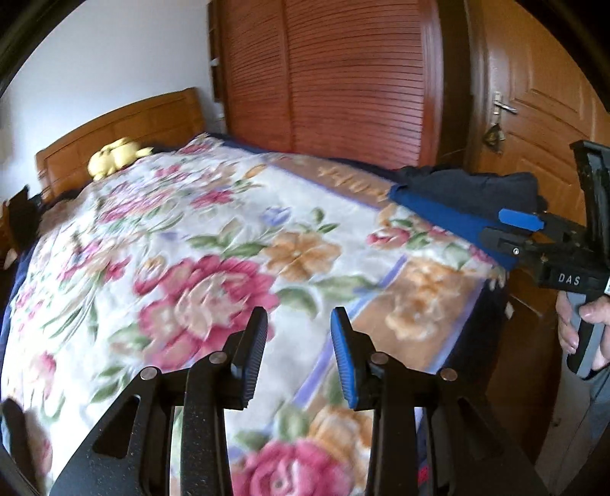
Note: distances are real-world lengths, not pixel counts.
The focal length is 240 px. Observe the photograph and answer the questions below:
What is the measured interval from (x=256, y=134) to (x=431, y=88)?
3.416 ft

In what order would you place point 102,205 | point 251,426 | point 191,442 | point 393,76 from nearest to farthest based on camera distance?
1. point 191,442
2. point 251,426
3. point 393,76
4. point 102,205

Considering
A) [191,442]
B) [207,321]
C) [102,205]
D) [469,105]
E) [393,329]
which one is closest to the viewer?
[191,442]

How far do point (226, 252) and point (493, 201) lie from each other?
0.56 metres

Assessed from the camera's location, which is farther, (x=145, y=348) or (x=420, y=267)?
(x=420, y=267)

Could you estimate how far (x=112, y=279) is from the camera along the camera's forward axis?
0.42 meters

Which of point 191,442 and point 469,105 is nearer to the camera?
point 191,442

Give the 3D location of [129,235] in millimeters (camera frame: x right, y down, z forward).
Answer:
(-511, -59, 571)

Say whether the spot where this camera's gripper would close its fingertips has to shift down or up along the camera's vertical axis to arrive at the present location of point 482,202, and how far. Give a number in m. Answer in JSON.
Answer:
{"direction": "up", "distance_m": 0.140}

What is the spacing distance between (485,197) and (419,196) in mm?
154

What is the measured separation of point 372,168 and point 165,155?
3.934 feet

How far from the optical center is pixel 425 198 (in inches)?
17.66

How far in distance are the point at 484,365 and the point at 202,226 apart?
0.64m

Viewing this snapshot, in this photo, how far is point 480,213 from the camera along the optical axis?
0.36 m

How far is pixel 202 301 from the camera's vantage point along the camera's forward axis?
37.5cm

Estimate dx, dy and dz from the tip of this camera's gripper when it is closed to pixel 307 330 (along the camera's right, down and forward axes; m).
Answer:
(0.012, 0.069, 0.186)

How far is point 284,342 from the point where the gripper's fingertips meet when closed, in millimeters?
193

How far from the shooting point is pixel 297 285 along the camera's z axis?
1.284 ft

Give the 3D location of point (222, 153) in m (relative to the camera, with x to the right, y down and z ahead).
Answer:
(-0.413, -0.546, 1.123)

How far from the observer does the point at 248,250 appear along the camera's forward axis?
18.93 inches

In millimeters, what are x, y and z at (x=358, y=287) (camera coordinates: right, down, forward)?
(97, 52, 374)

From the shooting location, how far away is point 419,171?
469 millimetres

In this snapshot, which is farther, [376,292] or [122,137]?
[122,137]

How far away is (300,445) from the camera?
186 mm

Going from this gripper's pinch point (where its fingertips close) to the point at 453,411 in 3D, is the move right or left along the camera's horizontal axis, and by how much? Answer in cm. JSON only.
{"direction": "right", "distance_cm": 5.0}

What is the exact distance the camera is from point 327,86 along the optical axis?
0.73 m

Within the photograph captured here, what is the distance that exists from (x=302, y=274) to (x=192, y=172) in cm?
81.4
